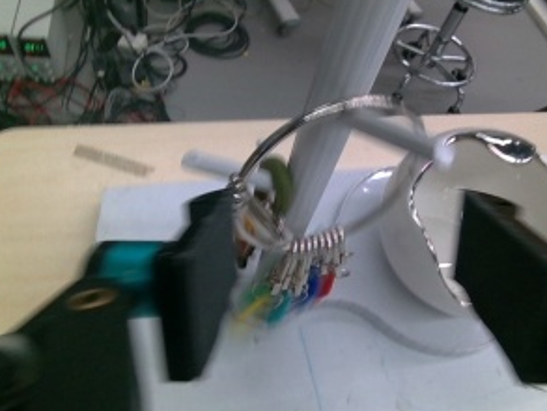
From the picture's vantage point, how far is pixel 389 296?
299 mm

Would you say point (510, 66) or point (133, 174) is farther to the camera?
point (510, 66)

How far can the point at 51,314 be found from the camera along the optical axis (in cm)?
6.4

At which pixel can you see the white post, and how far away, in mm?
(351, 79), 126 mm

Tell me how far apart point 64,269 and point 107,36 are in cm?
120.0

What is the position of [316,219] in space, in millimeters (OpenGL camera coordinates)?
(36, -11, -330)

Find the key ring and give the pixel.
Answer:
(323, 163)

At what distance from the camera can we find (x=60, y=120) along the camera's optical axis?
112.4 cm

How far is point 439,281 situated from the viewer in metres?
0.242

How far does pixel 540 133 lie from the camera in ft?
1.574

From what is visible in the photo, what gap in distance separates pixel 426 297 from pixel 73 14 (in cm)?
145.9

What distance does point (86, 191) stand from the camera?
34.3 cm

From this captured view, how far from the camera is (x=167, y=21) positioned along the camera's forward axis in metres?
1.392

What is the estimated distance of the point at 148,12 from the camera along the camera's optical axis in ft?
4.614

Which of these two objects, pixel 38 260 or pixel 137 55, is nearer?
pixel 38 260

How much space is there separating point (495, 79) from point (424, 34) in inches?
15.61

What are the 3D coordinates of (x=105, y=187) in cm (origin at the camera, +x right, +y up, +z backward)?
(-13.8, 1.5, -34.7)

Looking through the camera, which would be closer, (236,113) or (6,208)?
(6,208)

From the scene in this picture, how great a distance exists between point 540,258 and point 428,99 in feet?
4.916
